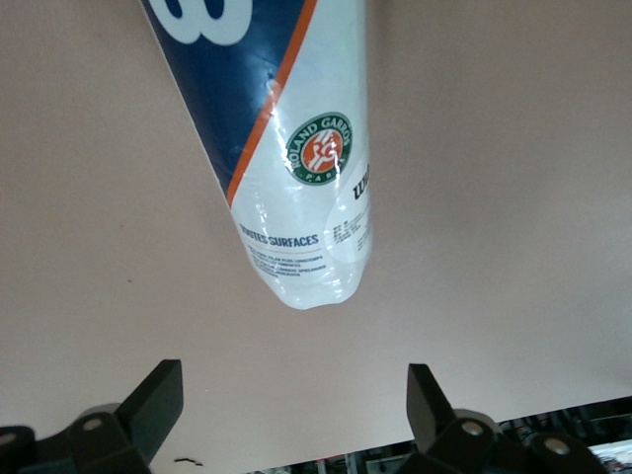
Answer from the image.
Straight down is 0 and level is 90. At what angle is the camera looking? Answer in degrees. 49
